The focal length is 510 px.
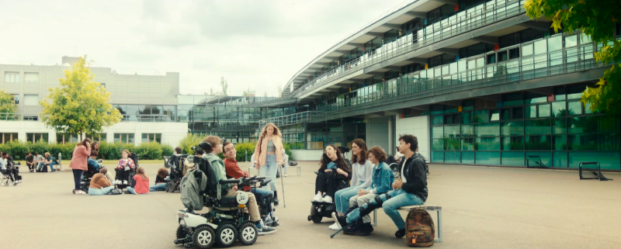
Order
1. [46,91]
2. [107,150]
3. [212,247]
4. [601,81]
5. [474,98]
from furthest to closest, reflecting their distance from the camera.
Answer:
[46,91] > [107,150] > [474,98] > [601,81] > [212,247]

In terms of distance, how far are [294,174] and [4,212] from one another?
15.1 m

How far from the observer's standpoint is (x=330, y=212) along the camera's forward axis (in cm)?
926

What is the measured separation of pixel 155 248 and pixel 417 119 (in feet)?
105

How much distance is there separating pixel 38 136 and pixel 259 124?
23351mm

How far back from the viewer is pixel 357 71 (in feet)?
140

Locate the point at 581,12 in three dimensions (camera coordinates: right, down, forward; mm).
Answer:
(3463, -1441, 6559)

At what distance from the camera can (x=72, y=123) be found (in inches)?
1567

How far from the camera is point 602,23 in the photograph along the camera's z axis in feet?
21.1

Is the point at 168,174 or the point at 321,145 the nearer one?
the point at 168,174

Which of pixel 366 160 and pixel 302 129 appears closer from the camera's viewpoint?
pixel 366 160

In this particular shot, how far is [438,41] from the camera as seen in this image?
104 feet

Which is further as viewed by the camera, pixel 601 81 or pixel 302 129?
pixel 302 129

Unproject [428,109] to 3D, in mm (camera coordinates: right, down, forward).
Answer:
(8241, -1034, 35906)

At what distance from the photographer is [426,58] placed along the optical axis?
3503cm

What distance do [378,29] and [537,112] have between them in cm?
1650

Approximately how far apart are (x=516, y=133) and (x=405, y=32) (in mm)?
13093

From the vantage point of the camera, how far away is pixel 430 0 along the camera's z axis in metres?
32.6

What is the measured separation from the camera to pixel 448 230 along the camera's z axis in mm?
8250

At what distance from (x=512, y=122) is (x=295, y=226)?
2298cm

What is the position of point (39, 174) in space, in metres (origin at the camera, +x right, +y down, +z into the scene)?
(-14.73, 2.70, 27.81)

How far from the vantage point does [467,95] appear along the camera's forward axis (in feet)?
93.9

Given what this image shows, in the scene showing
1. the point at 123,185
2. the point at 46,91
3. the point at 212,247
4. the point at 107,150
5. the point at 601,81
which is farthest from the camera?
the point at 46,91
